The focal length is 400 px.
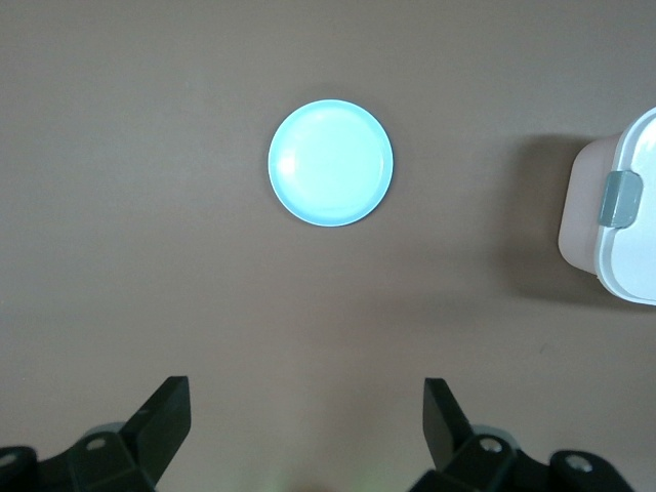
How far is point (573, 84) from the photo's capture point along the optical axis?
0.589 meters

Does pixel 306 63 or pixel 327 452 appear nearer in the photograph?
pixel 306 63

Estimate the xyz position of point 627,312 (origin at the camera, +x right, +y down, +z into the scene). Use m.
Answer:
(0.479, 0.100, 0.635)

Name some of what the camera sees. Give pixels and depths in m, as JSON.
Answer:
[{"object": "empty light blue plate", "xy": [330, 163], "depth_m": 0.604}, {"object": "white box", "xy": [625, 219], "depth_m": 0.461}]

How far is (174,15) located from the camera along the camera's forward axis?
0.580 m

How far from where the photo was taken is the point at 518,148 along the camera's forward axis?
1.976 feet

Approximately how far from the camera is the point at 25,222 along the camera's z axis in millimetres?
623

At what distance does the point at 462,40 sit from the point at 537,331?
0.467m

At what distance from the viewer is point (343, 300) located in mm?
636

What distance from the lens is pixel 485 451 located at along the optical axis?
10.3cm

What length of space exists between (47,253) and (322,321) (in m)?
0.452

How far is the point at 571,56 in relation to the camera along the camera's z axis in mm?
584

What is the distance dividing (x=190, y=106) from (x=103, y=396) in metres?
0.497

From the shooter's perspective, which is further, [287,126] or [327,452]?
[327,452]

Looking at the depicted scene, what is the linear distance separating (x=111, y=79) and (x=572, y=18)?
690 millimetres

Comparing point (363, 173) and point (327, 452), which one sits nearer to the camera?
point (363, 173)

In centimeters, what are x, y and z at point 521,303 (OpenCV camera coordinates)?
(30.5, 8.6, 63.5)

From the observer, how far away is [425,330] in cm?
64.1
